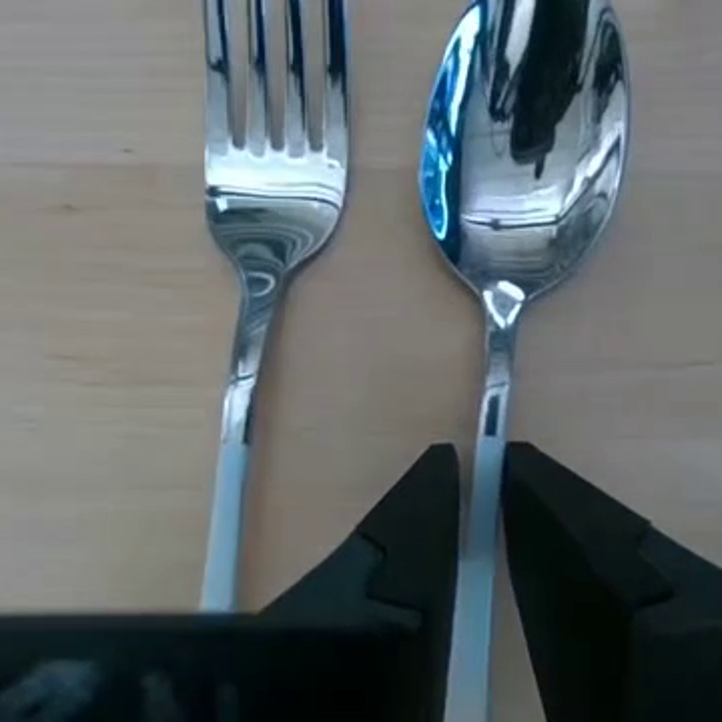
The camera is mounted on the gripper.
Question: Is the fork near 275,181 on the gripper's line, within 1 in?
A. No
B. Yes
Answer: A. No

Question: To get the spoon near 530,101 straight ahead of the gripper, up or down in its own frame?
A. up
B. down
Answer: A. up

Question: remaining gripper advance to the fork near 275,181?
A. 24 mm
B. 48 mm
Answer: A. 24 mm

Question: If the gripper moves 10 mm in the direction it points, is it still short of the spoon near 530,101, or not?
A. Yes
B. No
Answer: A. Yes

